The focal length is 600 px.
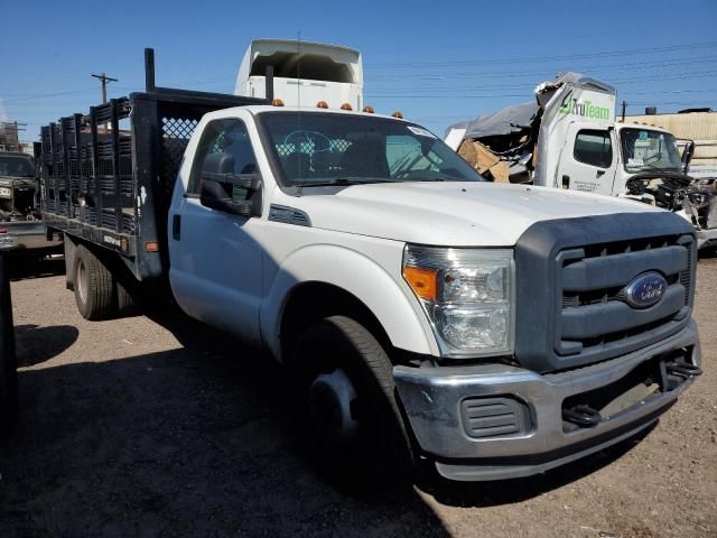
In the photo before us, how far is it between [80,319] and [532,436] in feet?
17.8

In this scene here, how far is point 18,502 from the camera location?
2.93 metres

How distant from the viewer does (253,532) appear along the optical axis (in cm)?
273

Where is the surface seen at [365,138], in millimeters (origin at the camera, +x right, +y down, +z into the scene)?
(49, -885, 4039)

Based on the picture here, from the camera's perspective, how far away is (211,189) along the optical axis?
345 cm

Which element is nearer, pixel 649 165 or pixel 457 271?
pixel 457 271

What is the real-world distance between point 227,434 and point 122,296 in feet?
10.1

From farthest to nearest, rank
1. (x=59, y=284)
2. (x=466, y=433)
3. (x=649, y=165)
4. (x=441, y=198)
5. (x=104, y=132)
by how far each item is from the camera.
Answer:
(x=649, y=165) > (x=59, y=284) > (x=104, y=132) > (x=441, y=198) > (x=466, y=433)

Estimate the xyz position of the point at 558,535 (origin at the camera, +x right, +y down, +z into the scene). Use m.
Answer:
(0.91, 1.20, 2.70)

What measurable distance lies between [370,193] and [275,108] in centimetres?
119

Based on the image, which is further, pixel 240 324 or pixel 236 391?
pixel 236 391

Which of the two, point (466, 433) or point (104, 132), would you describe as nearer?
point (466, 433)

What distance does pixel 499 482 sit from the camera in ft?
10.4

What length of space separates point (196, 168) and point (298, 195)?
137 centimetres

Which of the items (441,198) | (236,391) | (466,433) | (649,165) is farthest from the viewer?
(649,165)

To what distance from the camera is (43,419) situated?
3852 mm

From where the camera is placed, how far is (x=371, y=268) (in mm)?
2633

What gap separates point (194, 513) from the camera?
2.87 metres

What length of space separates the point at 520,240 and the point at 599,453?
1740 millimetres

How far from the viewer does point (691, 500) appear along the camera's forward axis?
9.80 feet

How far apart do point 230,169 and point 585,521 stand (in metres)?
2.62

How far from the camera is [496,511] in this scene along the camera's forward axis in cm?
289

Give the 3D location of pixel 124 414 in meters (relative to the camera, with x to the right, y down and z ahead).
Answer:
(-1.55, 0.97, 3.96)
